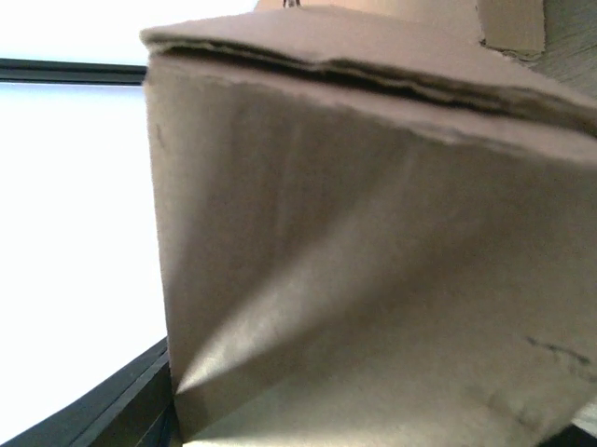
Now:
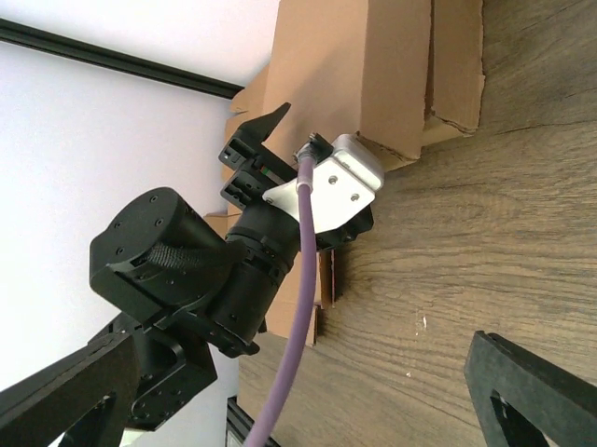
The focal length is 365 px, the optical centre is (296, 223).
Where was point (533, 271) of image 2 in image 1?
out of view
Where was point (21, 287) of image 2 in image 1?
[34, 345]
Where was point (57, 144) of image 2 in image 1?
[32, 183]
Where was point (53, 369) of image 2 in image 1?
on the gripper
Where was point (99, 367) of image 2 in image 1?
on the gripper
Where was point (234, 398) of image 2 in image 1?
hidden
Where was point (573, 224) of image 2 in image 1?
out of view
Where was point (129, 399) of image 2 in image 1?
on the gripper
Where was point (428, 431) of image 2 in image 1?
out of view
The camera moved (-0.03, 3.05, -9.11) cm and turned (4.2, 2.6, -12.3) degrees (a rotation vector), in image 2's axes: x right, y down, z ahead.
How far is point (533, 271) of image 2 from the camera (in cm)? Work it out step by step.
In image 1: out of view, so can't triangulate
Depth ≈ 29.4 cm
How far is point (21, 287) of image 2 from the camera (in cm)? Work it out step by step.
In image 1: (34, 345)
Lens distortion: small
Without the rotation = (34, 345) rotated by (-4.2, -2.6, 12.3) degrees = (-23, 316)
Shift in x = -23 − 21 = -44 px
Pixels from centre = -23 − 296 = -319 px
Depth = (focal length × move right − pixels from centre × move ahead) / shift = (365 × (-0.03) − (-319) × (-9.11)) / (-44) = (-10.95 − 2906.09) / (-44) = -2917.04 / (-44) = 66.3 cm
